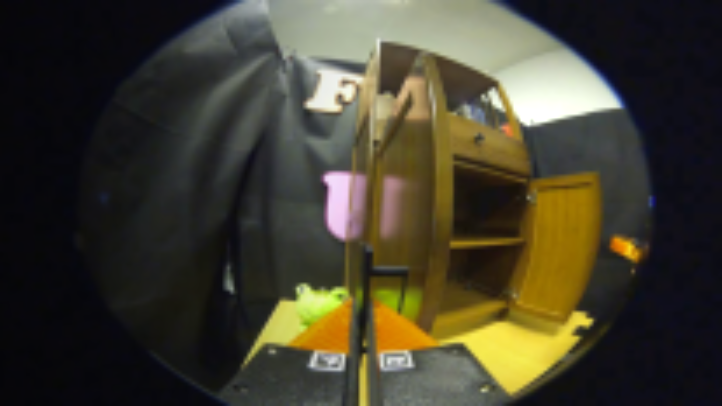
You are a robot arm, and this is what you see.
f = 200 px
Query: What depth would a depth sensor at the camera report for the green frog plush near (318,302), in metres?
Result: 0.413 m.
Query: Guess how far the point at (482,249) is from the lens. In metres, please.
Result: 0.674 m.
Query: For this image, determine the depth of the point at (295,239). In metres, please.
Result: 0.686 m.
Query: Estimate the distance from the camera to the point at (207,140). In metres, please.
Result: 0.326 m.
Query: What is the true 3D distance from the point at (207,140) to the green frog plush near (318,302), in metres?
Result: 0.526 m.
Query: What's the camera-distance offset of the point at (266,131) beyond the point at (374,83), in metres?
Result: 0.202 m.
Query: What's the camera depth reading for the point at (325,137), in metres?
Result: 0.743 m.
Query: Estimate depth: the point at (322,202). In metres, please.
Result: 0.728 m.
